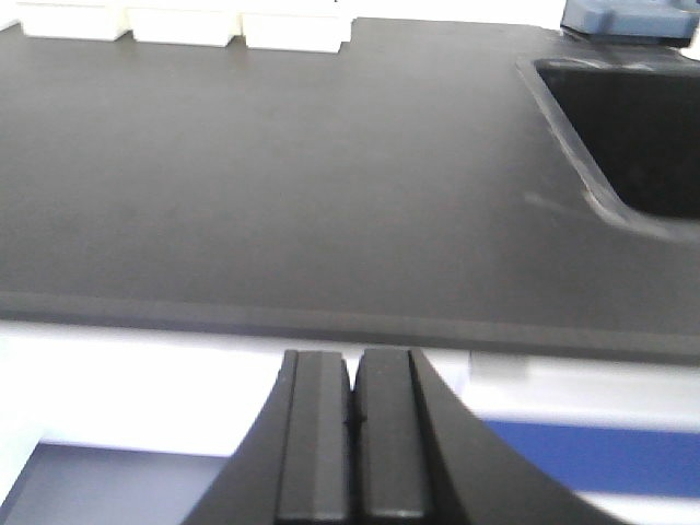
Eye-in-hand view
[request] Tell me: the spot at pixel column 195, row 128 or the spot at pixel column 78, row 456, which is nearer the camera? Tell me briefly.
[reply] The spot at pixel column 195, row 128, I think.
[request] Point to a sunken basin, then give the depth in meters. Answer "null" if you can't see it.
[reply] column 634, row 120, 0.773 metres
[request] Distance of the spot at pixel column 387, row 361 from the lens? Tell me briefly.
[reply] Somewhere near 0.114 metres.
